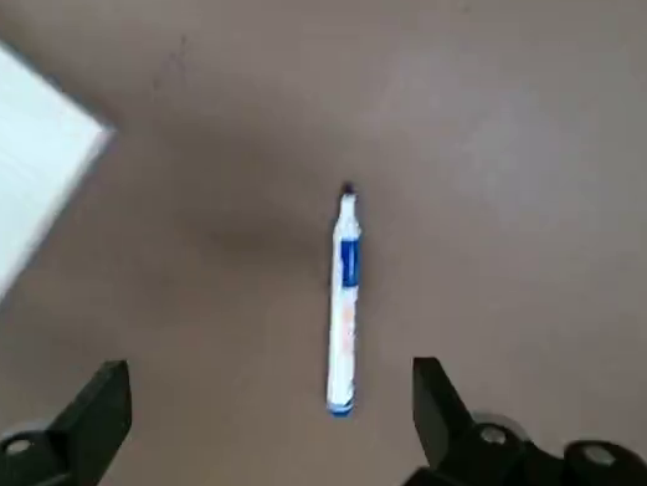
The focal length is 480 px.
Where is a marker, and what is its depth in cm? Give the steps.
Position in the image: (342, 302)
Endpoints: (340, 415), (348, 184)
Size in pixels = √((348 − 340)² + (415 − 184)²) = 231 px
Actual size ≈ 13.4 cm
Depth = focal length × actual size ÷ size in pixels = 480 × 13.4 ÷ 231 = 27.8 cm
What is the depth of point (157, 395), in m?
0.302
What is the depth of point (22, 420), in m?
0.315
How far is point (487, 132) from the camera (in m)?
0.261
